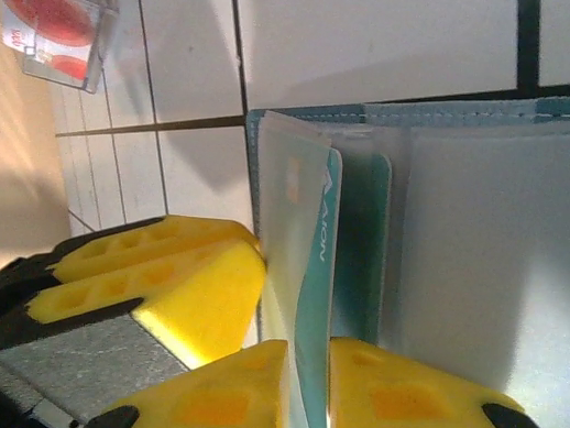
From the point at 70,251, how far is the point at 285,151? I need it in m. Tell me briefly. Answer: Best guess: 0.093 m.
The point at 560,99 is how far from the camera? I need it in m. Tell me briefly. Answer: About 0.068 m.
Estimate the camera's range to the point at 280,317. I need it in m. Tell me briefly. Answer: Roughly 0.123 m.
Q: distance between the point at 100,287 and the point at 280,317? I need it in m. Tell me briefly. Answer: 0.051 m or so.
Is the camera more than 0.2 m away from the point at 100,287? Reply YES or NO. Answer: NO
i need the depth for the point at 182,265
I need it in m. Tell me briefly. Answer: Its depth is about 0.125 m.
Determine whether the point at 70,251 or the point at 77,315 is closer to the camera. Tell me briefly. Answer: Pretty sure it's the point at 77,315.
